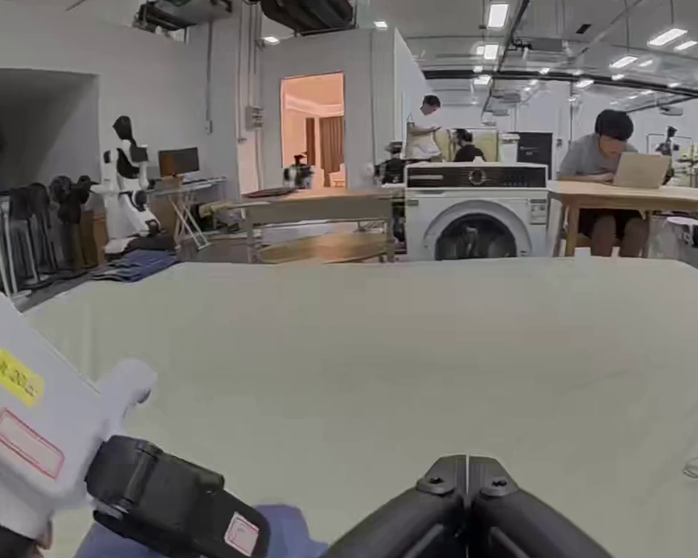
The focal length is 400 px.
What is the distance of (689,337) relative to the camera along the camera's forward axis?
1.735 feet

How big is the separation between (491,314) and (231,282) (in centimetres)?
73.2

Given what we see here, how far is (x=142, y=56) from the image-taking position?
15.831 feet

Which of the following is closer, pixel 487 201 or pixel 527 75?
pixel 487 201

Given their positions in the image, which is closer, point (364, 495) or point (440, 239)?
point (364, 495)

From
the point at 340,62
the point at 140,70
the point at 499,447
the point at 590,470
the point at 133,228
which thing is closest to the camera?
the point at 590,470

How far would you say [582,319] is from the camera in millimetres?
670

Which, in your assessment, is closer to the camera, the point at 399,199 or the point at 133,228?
the point at 399,199

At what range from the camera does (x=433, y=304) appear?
32.91 inches

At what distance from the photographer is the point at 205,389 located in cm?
58.3

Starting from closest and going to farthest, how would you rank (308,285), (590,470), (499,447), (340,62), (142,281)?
(590,470) < (499,447) < (308,285) < (142,281) < (340,62)

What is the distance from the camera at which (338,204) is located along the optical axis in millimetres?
1774

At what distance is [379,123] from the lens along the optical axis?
6.240 meters

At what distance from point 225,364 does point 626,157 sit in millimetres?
1994

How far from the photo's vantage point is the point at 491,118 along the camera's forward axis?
734.0 cm

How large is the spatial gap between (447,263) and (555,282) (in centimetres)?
34.2

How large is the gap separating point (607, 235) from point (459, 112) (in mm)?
6514

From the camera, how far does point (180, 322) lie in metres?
0.863

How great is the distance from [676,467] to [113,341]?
0.957 m

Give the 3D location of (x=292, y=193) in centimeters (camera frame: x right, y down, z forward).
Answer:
(-29.8, -42.5, 204.5)

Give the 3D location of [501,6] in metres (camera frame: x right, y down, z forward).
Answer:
(2.294, -4.726, 5.580)

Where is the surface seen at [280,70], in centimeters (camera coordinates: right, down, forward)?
(-132.9, -344.5, 632.4)

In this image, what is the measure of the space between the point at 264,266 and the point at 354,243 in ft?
3.253
